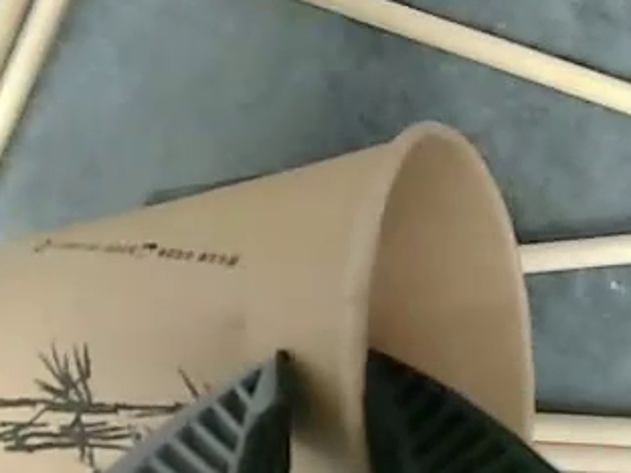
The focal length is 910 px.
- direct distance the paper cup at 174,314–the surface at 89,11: 0.089 metres.
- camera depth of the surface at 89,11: 0.215 metres.
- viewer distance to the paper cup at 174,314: 0.162 metres.
